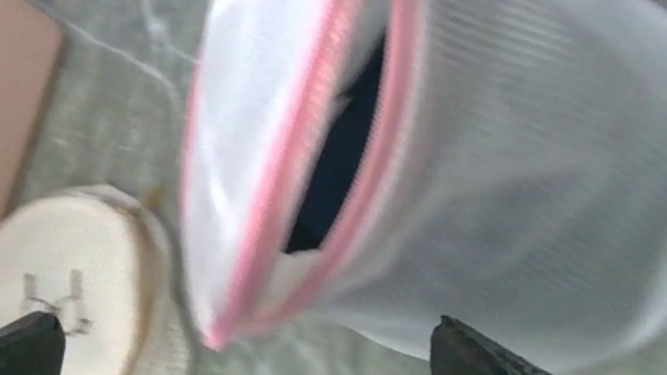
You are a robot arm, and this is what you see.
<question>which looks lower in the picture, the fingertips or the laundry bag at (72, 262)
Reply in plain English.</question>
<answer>In the picture, the fingertips appear lower than the laundry bag at (72, 262).</answer>
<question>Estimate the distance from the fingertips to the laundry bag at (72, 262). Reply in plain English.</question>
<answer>Measured from the fingertips, the laundry bag at (72, 262) is 28.2 cm away.</answer>
